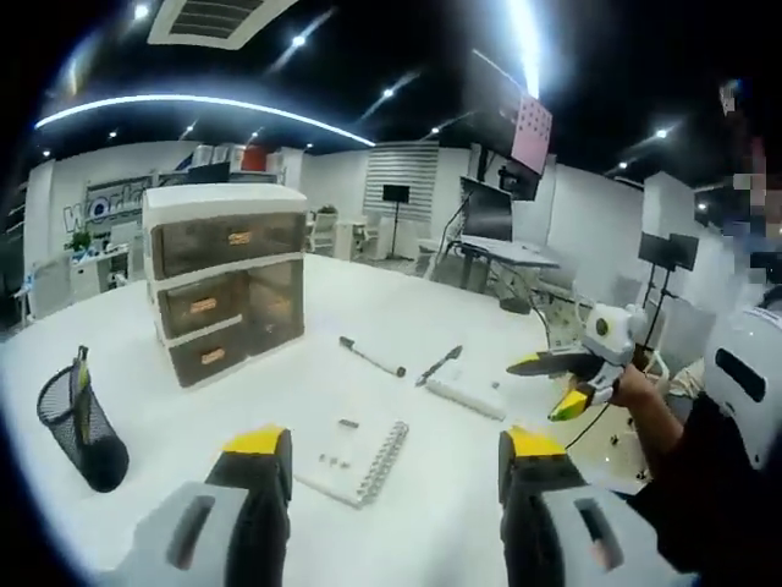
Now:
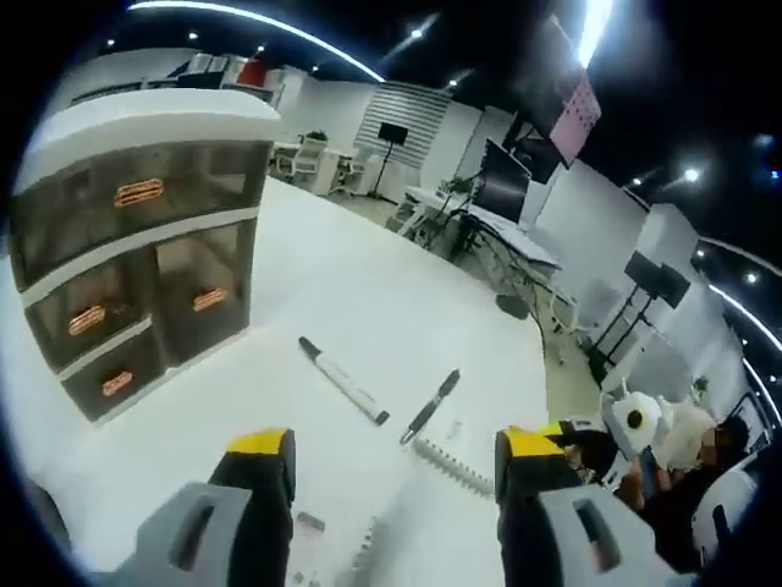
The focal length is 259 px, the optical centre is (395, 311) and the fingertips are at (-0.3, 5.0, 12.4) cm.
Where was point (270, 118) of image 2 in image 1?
[301, 198]
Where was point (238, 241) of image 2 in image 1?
[292, 273]
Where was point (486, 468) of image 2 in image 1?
[486, 397]
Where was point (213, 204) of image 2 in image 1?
[278, 250]
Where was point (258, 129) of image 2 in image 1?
[296, 206]
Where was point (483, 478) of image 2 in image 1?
[481, 402]
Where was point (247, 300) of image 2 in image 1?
[302, 315]
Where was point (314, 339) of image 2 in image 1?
[349, 336]
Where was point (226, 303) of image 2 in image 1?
[288, 315]
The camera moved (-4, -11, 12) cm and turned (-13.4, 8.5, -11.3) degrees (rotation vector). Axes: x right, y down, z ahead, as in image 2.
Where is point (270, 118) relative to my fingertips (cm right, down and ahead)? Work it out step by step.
Same point in image 1: (301, 198)
Lens distortion: too large to triangulate
Depth by eye: about 14.3 cm
Right of the camera: about -9.9 cm
Down from the camera: about -15.3 cm
Offset = (right, down, depth) - fingertips = (-9.9, -15.3, 14.3) - (-0.3, 5.0, 12.4) = (-9.6, -20.3, 1.9) cm
If I closed now, would that point be between the fingertips? no
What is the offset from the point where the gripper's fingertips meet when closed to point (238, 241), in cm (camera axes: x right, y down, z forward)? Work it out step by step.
Same point in image 1: (292, 273)
Lens distortion: noticeable, but triangulation still works here
Without the rotation = (292, 273) rotated by (13.4, -8.5, 11.3) degrees = (252, 175)
Shift in y = 175 - 241 = -66 px
Pixels from centre = 175 - 311 = -136 px
Depth = (focal length * move down - pixels from centre * move ahead) / shift = (259 * (-11) - (-136) * 12) / (-66) = (-2849 - (-1632)) / (-66) = -1217 / (-66) = 18.4 cm
Right of the camera: about -13.3 cm
Down from the camera: about -6.0 cm
Offset = (right, down, depth) - fingertips = (-13.3, -6.0, 18.4) - (-0.3, 5.0, 12.4) = (-13.0, -11.0, 6.0) cm
If I closed now, would that point be between the fingertips? no
